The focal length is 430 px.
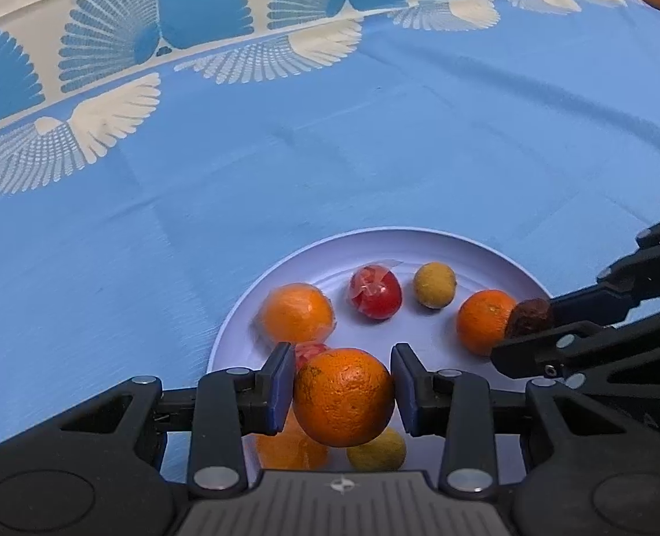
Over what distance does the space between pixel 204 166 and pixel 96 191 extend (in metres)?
0.11

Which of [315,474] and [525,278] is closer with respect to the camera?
[315,474]

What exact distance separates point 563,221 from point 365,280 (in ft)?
0.57

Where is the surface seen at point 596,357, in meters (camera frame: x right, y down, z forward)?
(0.082, 0.029, 0.114)

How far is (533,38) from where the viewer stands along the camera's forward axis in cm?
54.2

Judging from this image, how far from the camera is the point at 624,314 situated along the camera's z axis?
0.14 meters

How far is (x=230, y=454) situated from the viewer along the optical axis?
0.07 m

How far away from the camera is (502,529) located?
49 millimetres

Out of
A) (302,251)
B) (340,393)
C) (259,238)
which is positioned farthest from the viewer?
(259,238)

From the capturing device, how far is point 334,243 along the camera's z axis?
0.872 ft

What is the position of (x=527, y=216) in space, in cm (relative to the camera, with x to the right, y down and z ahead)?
(15.1, -3.9, 30.4)

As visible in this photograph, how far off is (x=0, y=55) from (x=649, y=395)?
0.62 m

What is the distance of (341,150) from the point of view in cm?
36.9

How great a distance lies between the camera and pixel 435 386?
107 millimetres

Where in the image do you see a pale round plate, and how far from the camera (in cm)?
(475, 261), 25.6 cm

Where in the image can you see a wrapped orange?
(296,314)

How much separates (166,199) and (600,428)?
0.35 m

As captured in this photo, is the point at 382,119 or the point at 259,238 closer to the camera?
the point at 259,238

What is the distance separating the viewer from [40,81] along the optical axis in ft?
1.33

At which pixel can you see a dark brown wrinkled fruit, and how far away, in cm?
(530, 316), 17.0 cm
